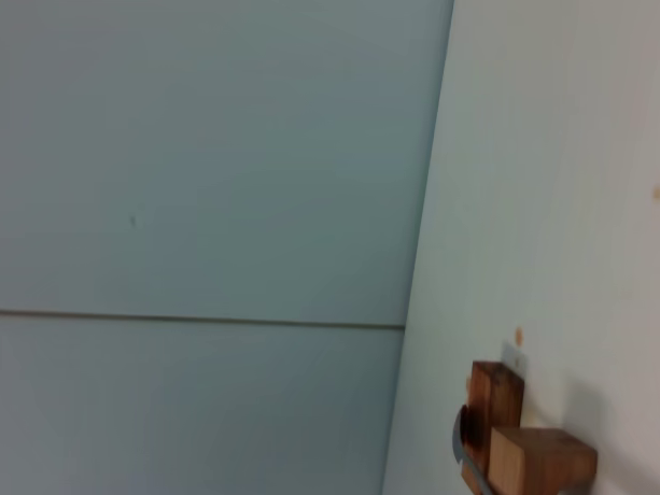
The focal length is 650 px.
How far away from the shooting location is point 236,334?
1.650 ft

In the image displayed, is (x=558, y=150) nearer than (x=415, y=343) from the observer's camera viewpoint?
Yes

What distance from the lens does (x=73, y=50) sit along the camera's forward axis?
0.44 m

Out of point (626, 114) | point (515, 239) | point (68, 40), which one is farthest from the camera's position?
point (68, 40)

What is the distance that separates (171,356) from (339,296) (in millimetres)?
136

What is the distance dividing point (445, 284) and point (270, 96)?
0.18 m

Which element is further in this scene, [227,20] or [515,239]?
[227,20]

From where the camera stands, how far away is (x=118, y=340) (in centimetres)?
49.1

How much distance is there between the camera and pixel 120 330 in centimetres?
49.1

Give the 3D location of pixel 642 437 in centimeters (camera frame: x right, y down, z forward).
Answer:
(10.5, 6.4, 22.0)

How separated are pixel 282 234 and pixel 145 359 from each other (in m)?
0.14

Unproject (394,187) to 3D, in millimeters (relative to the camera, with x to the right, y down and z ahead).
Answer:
(50, -46, 499)

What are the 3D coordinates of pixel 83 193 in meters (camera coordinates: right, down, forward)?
(-0.173, -0.038, 0.466)

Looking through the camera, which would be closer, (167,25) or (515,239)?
(515,239)

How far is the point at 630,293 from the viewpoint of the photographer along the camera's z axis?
23.3cm

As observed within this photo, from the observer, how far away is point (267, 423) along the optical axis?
0.54 m

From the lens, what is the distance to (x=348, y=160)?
48.4cm

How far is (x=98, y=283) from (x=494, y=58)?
1.027ft

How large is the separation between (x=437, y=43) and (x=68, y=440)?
41.0 cm

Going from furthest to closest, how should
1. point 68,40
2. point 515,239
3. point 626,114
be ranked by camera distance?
point 68,40, point 515,239, point 626,114

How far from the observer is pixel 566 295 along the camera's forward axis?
27.8 centimetres

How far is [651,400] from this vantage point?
0.709 ft

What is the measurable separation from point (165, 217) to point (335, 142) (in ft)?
0.44
